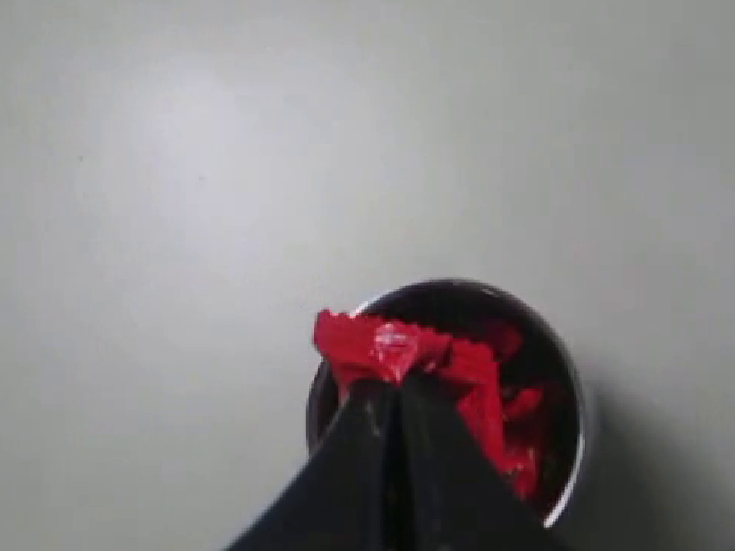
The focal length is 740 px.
Input: In this picture, how far from the camera is pixel 517,338? Answer in a sentence.
Output: From the viewpoint of this photo, pixel 517,338 is 0.188 metres away.
Input: Please report the distance between the lens and pixel 87,112. Answer in a sentence.
Output: From where the picture was taken, pixel 87,112 is about 0.334 metres away.
Input: farther from camera: pixel 215,93 or pixel 616,59? Answer in a sentence.
Output: Of pixel 215,93 and pixel 616,59, the camera is farther from pixel 215,93.
Input: Next, the distance between pixel 382,26 and pixel 87,112. Answer in a sentence.
Output: The distance from pixel 382,26 to pixel 87,112 is 0.137 metres.
Input: How far back from the lens is pixel 81,129? Answer in a sentence.
Output: Pixel 81,129 is at a depth of 0.332 metres.
Input: camera to pixel 382,26 distance pls
Answer in a sentence.
Output: Pixel 382,26 is at a depth of 0.300 metres.
Input: Depth of pixel 620,80 from the viewer? Answer in a sentence.
Output: Looking through the camera, pixel 620,80 is about 0.264 metres away.
